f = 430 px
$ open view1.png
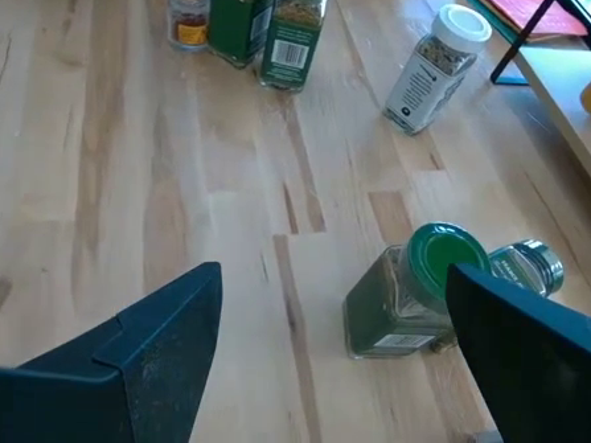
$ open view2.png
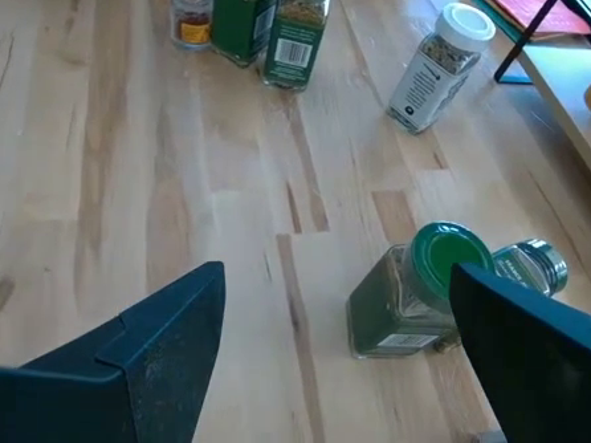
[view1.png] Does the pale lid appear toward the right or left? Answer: right
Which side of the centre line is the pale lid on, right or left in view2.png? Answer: right
